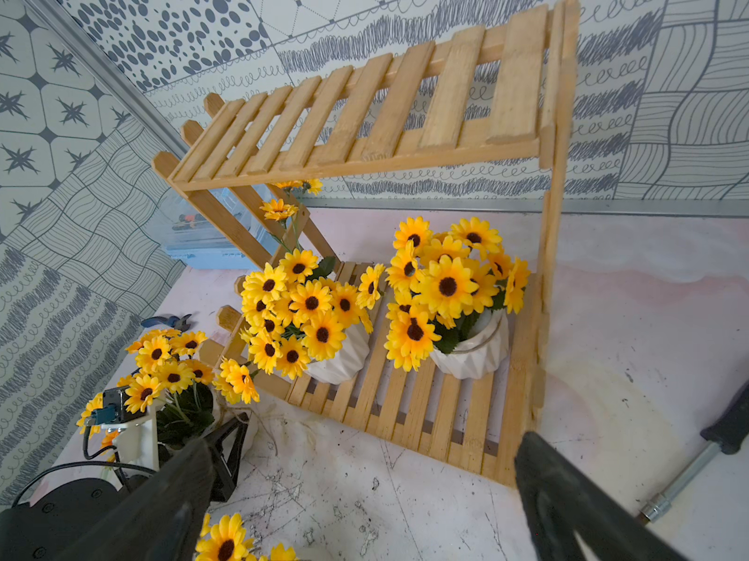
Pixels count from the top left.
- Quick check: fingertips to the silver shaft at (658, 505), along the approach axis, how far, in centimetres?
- 8.2 centimetres.
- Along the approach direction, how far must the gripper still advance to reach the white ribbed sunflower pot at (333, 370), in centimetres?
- 21.8 centimetres.
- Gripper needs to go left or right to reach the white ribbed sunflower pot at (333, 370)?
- Left.
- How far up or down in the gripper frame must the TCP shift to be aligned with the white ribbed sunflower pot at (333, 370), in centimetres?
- Down by 16.9 centimetres.
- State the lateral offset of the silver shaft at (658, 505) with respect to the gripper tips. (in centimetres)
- Right by 23.0 centimetres.
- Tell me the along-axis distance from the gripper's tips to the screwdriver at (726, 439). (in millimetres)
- 105 millimetres.
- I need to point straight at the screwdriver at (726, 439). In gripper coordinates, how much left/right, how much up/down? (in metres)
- Right by 0.285 metres; down by 0.128 metres.
